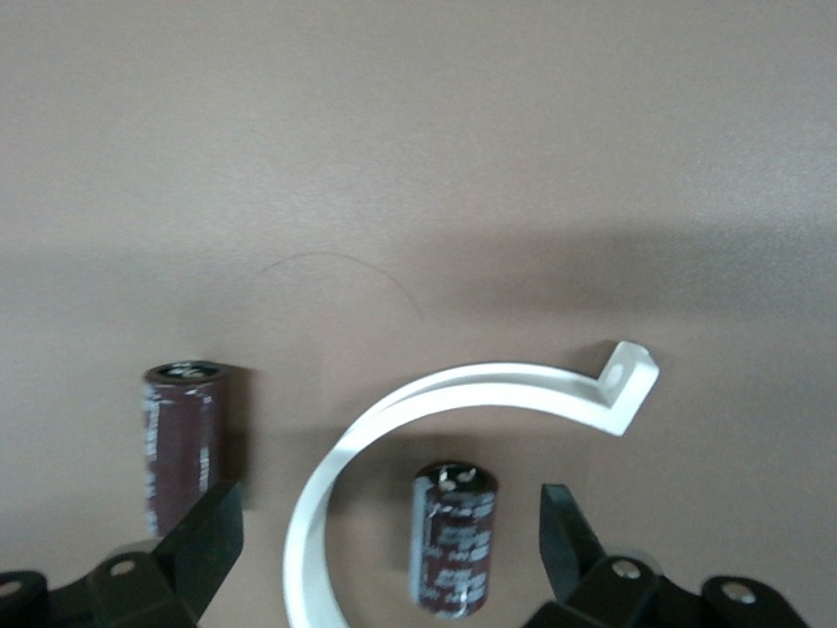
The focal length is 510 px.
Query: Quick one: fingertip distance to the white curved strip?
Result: roughly 7.9 cm
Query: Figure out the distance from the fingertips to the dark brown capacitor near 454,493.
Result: Estimated at 2.3 cm.
